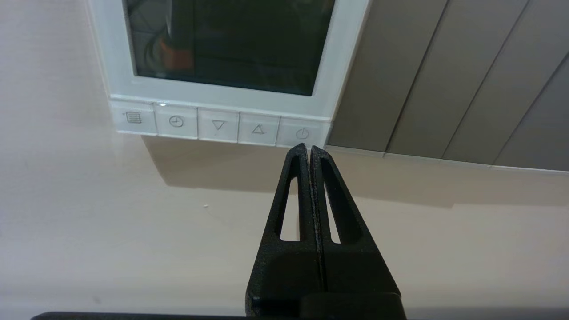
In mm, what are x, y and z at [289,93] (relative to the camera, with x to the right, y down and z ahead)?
(2, -27, 108)

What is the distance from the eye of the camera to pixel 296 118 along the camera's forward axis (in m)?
0.114

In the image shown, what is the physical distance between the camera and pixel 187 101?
0.106 meters

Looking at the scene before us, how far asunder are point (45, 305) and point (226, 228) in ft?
0.532

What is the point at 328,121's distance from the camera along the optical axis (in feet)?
0.381

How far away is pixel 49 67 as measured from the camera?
0.109 m

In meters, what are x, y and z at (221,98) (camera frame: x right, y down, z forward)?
(-0.024, -0.025, 0.107)

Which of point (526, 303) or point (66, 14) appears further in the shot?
point (526, 303)

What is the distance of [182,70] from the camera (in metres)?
0.100

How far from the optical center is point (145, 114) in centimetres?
10.8

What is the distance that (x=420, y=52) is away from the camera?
10.6cm

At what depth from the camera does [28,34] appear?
10.1 cm

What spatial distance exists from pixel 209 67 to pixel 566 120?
16.0 centimetres

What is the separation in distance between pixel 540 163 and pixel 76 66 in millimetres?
219

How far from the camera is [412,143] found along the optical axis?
5.03 inches

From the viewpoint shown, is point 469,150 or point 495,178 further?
point 495,178

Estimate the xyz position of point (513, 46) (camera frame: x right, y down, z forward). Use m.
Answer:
(0.087, -0.045, 0.108)

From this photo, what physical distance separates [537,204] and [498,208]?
26mm

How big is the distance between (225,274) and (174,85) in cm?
15.2

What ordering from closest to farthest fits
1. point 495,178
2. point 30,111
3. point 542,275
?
point 30,111, point 495,178, point 542,275

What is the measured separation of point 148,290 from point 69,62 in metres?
0.172

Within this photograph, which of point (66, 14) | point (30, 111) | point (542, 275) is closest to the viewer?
point (66, 14)

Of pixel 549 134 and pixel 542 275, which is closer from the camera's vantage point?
pixel 549 134
